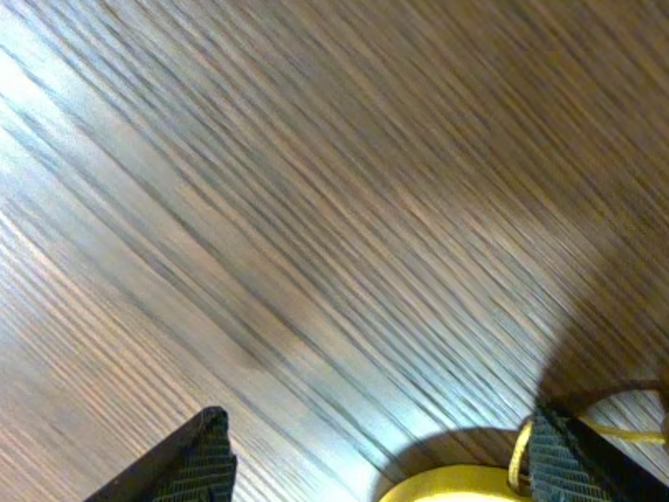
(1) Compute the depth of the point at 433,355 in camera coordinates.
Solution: 94 millimeters.
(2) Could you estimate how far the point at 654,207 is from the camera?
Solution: 74 millimeters.
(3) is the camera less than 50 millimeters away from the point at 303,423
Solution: No.
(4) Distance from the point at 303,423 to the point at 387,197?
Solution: 50 millimeters.
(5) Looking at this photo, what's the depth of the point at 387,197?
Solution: 87 millimeters.
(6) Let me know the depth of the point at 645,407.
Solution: 85 millimeters.
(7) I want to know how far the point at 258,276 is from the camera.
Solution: 99 millimeters.
